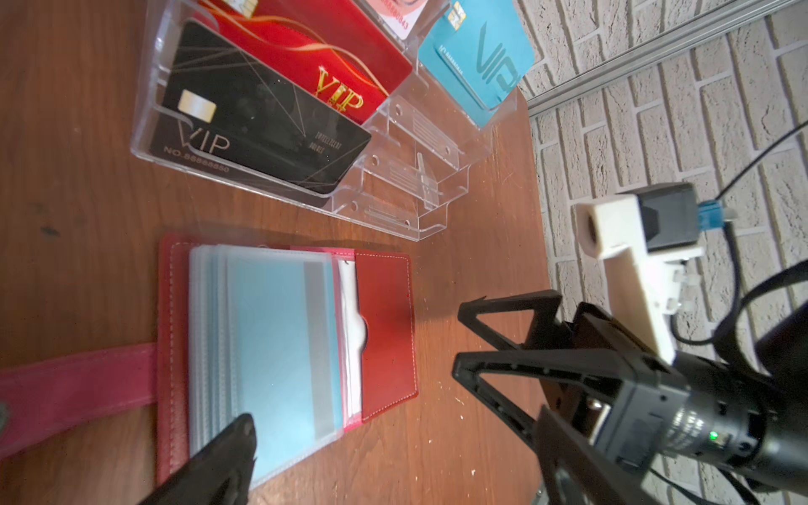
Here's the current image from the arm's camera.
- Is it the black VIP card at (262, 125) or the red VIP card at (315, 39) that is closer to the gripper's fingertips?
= black VIP card
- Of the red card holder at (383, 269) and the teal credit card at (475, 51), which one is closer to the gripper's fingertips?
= red card holder
